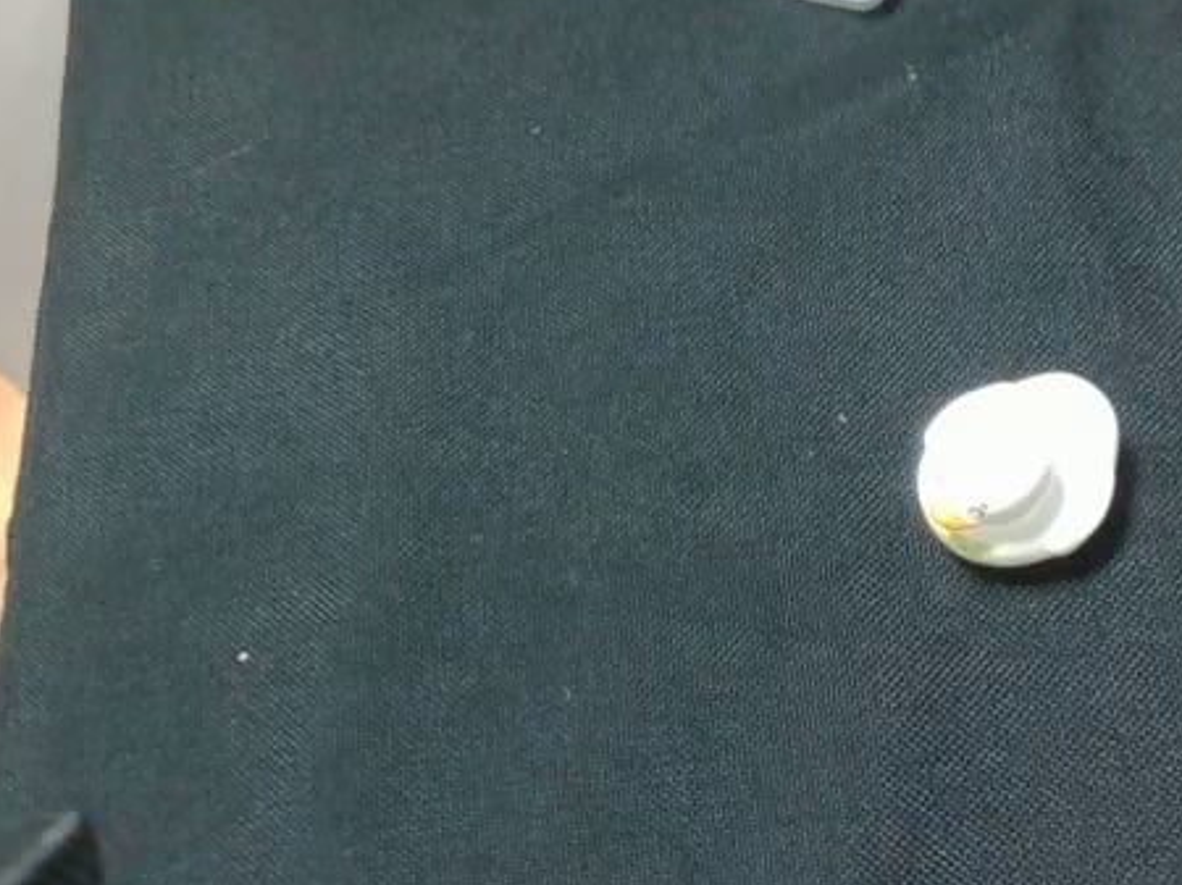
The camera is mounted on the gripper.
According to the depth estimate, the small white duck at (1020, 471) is 362 mm from the camera.
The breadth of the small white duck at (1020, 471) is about 50 mm.
